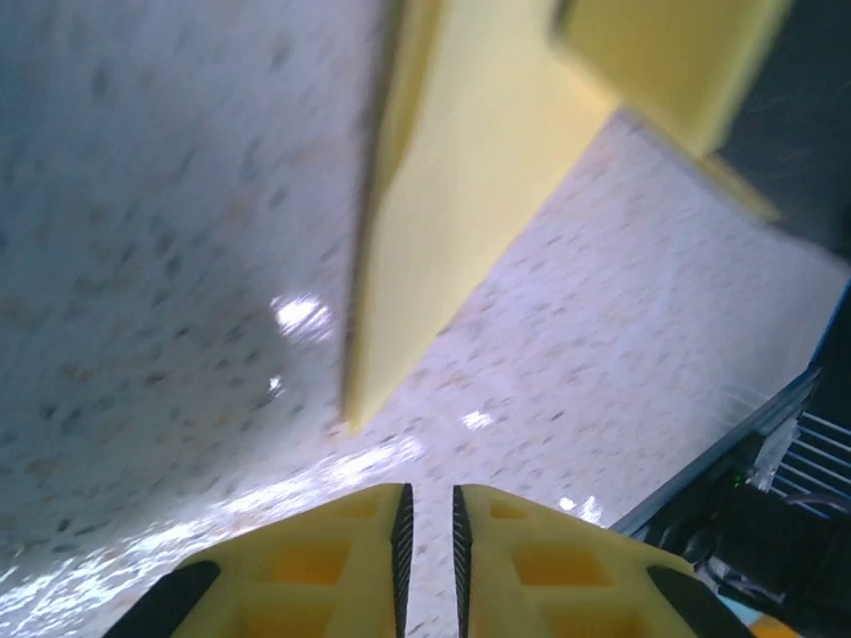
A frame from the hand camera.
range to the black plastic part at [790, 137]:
0.09 meters
